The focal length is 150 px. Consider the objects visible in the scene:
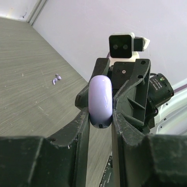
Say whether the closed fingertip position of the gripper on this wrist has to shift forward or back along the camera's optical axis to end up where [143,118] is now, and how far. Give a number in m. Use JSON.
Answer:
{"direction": "forward", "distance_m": 0.052}

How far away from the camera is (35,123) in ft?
1.341

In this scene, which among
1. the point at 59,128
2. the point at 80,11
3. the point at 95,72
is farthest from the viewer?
the point at 80,11

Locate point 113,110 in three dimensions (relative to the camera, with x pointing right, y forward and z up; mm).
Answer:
(18, 137, -15)

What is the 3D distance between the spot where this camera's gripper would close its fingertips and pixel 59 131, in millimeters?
64

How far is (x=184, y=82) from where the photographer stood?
358 mm

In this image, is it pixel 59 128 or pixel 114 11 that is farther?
pixel 114 11

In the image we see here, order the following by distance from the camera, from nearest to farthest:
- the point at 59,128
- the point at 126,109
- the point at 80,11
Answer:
the point at 126,109 < the point at 59,128 < the point at 80,11

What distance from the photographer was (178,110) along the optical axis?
1.408ft

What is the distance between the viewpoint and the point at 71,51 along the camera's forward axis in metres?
0.824

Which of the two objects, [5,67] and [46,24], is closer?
[5,67]

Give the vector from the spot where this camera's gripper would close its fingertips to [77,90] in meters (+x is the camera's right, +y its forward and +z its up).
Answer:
(-0.074, 0.524, 0.032)

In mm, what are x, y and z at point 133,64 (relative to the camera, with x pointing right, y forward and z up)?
(64, 241, 46)

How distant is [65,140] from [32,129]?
1.161ft

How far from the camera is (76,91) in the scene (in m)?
0.658

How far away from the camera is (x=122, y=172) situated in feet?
0.222

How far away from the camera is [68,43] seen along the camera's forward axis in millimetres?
816

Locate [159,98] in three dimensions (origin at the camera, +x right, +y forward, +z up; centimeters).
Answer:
(12.9, 29.0, -0.9)

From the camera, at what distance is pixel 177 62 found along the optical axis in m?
0.674

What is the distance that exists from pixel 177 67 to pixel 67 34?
56.9cm

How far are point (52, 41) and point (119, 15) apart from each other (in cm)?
37.8

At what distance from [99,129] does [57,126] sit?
18.2 centimetres

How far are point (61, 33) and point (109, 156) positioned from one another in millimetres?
650

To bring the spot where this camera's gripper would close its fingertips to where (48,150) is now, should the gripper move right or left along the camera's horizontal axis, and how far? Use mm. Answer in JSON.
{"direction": "left", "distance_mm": 18}

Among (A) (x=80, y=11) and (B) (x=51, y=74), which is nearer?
(B) (x=51, y=74)

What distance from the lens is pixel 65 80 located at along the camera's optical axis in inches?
26.19

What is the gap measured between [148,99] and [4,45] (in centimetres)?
52.3
